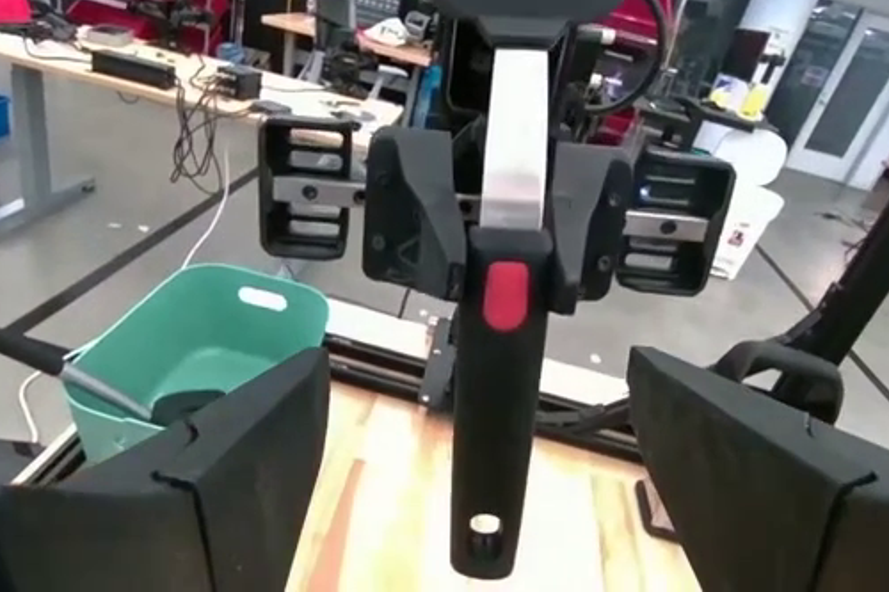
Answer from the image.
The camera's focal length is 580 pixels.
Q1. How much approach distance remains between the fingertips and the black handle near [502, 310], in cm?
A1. Ignoring sideways offset, the black handle near [502, 310] is ahead of the fingertips along the approach axis by 5.0 centimetres.

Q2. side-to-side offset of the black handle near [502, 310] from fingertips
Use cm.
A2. Compared with the fingertips, the black handle near [502, 310] sits off to the side by 1.0 centimetres to the right.

